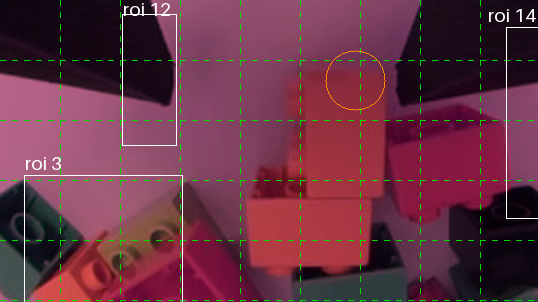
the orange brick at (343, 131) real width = 19 mm
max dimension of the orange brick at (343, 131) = 30 mm
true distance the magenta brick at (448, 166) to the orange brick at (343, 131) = 28 mm
